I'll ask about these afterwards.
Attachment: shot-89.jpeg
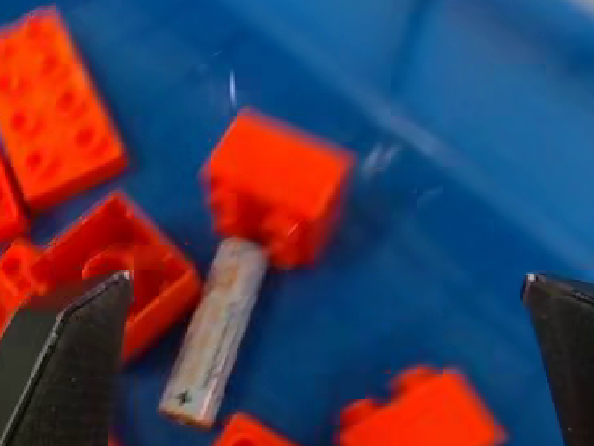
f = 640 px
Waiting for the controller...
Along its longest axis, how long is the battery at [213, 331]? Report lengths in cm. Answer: Looks like 4.9 centimeters.
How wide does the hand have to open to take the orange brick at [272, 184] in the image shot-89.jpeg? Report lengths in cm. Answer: My estimate is 3.8 centimeters.
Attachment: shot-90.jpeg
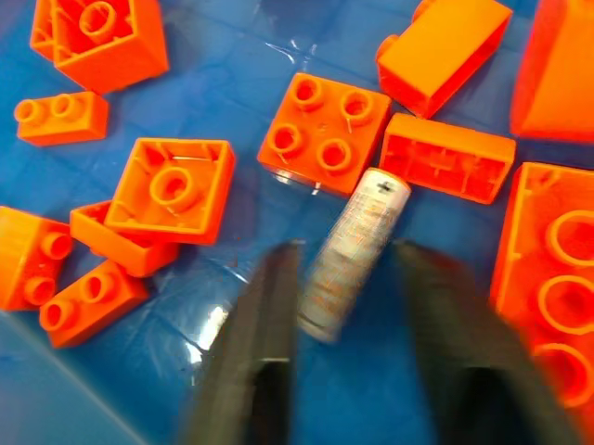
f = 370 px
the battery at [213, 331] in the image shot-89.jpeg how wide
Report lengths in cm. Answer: Roughly 1.3 centimeters.
